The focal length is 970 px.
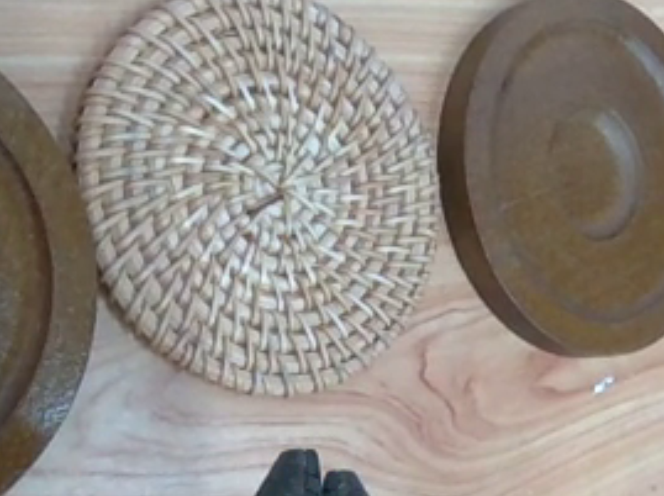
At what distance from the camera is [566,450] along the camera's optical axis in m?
0.286

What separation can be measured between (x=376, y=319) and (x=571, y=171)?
84mm

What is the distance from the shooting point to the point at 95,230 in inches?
8.20

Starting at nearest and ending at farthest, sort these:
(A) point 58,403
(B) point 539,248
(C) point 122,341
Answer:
1. (A) point 58,403
2. (C) point 122,341
3. (B) point 539,248

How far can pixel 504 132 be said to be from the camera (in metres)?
0.273

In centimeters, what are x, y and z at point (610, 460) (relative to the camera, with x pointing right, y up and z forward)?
(8.7, -6.6, 29.6)

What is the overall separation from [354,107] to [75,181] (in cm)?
7.8

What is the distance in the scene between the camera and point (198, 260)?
0.727ft

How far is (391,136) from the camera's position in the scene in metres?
0.256

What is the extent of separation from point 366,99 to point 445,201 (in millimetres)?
37

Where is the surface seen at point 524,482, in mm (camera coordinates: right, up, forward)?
(56, -68, 276)

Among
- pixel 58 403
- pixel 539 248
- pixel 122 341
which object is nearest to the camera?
pixel 58 403

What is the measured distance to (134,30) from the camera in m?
0.219

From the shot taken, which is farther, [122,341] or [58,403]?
[122,341]

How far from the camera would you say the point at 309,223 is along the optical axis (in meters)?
0.240

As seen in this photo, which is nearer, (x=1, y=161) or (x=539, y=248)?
(x=1, y=161)

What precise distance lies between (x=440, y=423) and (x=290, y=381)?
0.172 feet

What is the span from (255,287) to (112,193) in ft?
0.132

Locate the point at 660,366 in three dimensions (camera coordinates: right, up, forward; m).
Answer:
(0.107, -0.039, 0.313)

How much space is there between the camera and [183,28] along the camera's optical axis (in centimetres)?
22.6

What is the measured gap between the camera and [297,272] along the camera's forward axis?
0.776 feet

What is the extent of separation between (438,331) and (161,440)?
0.281ft
